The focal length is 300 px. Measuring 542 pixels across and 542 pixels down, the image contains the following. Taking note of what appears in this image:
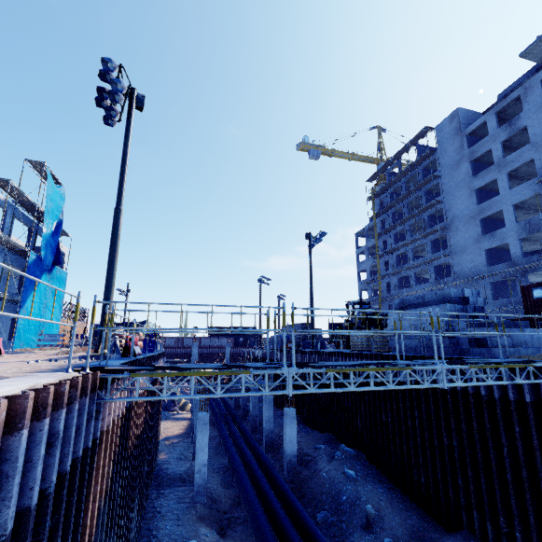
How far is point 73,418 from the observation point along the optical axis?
14.1ft

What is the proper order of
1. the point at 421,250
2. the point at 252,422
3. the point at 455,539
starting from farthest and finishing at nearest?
the point at 421,250 → the point at 252,422 → the point at 455,539

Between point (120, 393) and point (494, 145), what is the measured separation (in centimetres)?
4555

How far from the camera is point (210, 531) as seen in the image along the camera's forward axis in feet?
42.7

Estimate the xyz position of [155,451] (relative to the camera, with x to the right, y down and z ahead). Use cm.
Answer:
(-706, 1103, 1800)

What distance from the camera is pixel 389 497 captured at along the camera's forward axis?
13.4 meters

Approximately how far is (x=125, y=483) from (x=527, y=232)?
40.4 m

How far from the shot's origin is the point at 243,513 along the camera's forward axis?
1487 centimetres

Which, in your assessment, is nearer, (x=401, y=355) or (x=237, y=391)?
(x=401, y=355)

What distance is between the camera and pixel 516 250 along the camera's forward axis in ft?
107

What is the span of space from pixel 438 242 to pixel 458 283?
9162 mm

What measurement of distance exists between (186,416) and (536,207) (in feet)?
153

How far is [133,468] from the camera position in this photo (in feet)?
33.2

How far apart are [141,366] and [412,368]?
624cm

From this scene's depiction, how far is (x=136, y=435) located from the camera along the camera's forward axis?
10359 mm

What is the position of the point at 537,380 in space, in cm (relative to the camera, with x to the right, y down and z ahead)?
(735, 302, 811)

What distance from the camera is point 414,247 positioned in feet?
158

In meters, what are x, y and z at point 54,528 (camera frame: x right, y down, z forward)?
(-2.90, 3.46, 3.93)

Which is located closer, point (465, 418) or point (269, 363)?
point (269, 363)

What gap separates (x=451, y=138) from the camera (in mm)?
42255

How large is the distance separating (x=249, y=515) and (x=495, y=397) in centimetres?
1029

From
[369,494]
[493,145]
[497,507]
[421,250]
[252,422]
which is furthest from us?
[421,250]

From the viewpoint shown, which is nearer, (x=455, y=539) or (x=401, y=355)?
(x=455, y=539)
